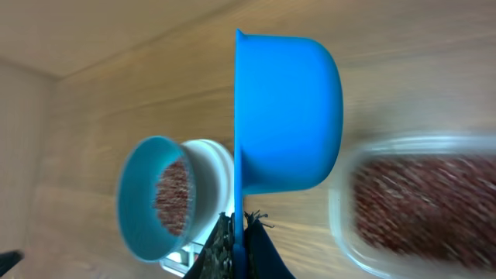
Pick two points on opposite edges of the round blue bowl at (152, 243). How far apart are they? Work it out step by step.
Real size ≈ 16.9 cm
Edges: (156, 136), (156, 260)
Size in pixels = 260 - 136 = 124 px
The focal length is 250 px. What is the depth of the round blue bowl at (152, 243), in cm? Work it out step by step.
Depth = focal length × real size / size in pixels = 250 × 16.9 / 124 = 34.1 cm
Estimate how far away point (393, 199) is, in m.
0.26
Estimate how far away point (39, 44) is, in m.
0.66
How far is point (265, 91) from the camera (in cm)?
8.8
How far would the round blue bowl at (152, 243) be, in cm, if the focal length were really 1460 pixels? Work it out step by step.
Depth = focal length × real size / size in pixels = 1460 × 16.9 / 124 = 199.0 cm
